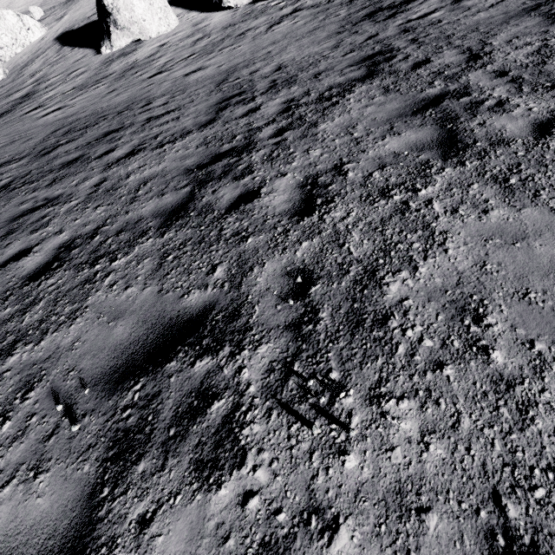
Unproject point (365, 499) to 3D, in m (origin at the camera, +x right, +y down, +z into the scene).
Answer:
(0.51, 1.27, 1.60)

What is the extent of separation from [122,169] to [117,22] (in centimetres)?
2018

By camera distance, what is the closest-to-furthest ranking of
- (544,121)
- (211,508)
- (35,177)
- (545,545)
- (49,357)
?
(545,545) < (211,508) < (49,357) < (544,121) < (35,177)

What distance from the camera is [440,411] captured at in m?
1.79

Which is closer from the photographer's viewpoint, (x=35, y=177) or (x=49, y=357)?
(x=49, y=357)

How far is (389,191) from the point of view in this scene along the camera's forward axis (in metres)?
3.46

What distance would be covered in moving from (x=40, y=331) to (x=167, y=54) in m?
18.8

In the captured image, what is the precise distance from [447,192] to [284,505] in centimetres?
339

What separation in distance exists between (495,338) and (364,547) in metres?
1.58

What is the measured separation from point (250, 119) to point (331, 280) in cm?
561

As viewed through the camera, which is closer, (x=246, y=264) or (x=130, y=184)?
(x=246, y=264)

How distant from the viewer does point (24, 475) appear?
2.19 m

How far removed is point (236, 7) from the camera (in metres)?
19.0

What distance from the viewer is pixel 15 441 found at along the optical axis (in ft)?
7.89

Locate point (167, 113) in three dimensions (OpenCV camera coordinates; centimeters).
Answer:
(-352, -527, 890)

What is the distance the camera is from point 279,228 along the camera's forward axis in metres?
3.47

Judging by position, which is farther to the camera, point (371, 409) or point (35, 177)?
point (35, 177)

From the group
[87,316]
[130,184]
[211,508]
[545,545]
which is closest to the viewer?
[545,545]

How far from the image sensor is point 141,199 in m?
5.11

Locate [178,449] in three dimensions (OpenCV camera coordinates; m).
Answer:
(-0.72, 1.26, 2.02)

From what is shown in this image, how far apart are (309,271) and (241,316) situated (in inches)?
32.2

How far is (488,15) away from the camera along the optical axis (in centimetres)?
778

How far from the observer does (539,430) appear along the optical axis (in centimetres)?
162
